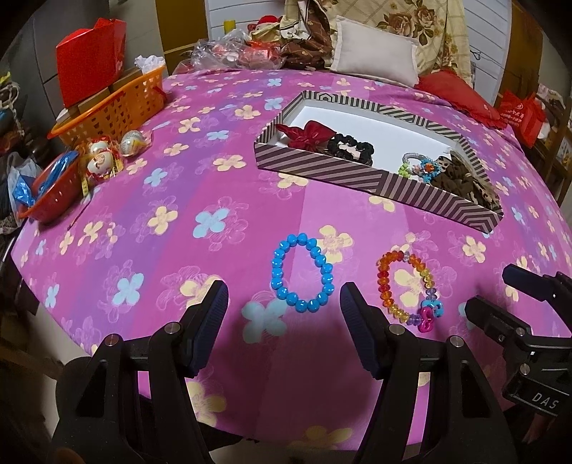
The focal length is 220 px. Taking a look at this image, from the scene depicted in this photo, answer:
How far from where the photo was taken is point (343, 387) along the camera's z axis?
0.409 ft

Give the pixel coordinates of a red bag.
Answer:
[91, 66]

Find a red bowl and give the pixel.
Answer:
(46, 193)

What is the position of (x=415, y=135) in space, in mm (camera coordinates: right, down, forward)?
(246, -182, 326)

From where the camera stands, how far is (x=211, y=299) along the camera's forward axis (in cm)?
9.6

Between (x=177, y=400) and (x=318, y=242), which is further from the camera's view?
(x=318, y=242)

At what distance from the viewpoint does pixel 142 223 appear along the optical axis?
0.714 ft

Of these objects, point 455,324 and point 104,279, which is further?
point 104,279

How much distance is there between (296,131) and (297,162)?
74mm

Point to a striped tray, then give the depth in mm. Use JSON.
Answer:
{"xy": [321, 170], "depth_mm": 231}

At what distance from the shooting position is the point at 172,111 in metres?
0.42

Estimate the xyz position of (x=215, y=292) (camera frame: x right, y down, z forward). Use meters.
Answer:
(-0.033, 0.029, 0.101)

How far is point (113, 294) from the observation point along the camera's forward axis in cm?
16.5

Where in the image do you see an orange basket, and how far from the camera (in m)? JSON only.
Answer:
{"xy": [114, 111], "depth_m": 0.291}

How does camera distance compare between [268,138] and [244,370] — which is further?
[268,138]

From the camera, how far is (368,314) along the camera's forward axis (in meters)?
0.09

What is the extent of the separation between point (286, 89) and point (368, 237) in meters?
0.45

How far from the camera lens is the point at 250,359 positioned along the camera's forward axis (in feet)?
0.46

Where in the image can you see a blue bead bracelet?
[302,273]

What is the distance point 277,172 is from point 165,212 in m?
0.14

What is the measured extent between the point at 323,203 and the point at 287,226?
49 millimetres

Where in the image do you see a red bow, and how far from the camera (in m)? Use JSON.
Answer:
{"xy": [309, 134], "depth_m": 0.275}

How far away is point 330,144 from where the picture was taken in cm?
26.8
